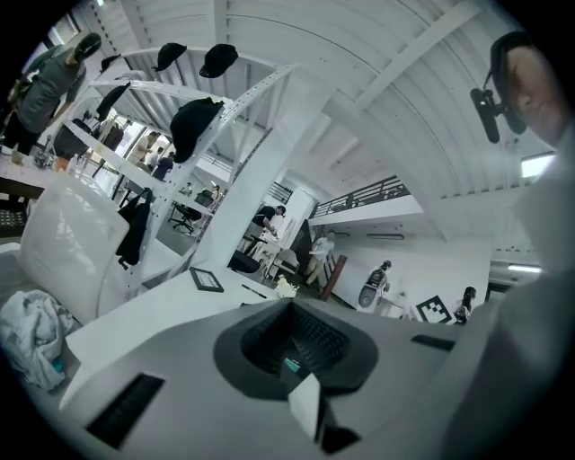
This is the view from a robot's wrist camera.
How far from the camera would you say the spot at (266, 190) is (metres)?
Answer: 0.872 m.
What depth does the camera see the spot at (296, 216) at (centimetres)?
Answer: The spot at (296, 216) sits about 325.9 cm away.
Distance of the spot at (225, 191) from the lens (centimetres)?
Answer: Estimated at 84.3 cm.
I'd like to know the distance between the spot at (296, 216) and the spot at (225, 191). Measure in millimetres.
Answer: I get 2498 mm.
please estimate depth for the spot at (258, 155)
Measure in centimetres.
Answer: The spot at (258, 155) sits about 86.2 cm away.
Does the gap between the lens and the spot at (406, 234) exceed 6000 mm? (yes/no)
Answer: no
